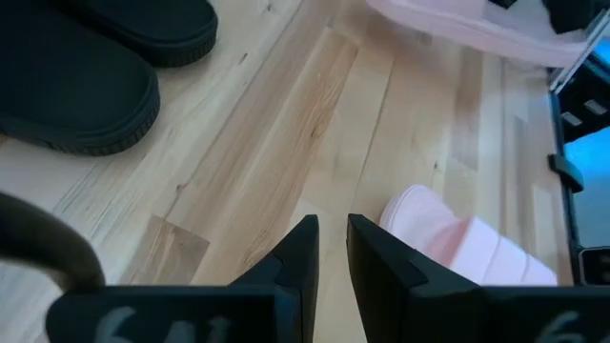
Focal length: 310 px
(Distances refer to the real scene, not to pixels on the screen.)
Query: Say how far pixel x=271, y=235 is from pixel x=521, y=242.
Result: 28 cm
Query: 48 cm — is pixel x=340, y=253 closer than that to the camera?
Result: yes
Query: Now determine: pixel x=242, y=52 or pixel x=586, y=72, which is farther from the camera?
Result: pixel x=586, y=72
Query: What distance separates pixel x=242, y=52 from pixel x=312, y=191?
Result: 14 cm
